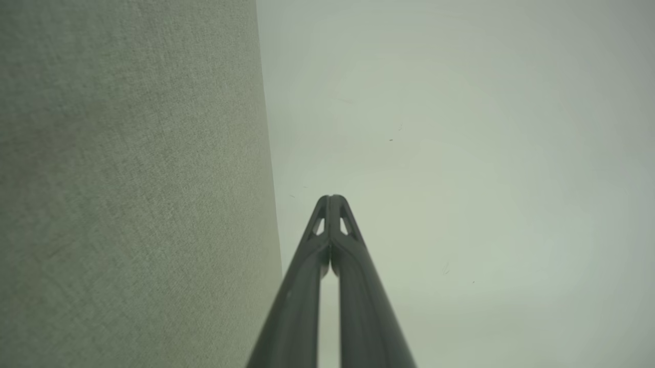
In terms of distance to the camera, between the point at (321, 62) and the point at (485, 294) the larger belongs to the point at (485, 294).
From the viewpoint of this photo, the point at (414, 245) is 27.1 inches away.
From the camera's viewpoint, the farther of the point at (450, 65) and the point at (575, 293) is the point at (575, 293).
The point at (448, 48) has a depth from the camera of 18.1 inches.
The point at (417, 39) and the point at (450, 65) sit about 3.2 inches from each other.
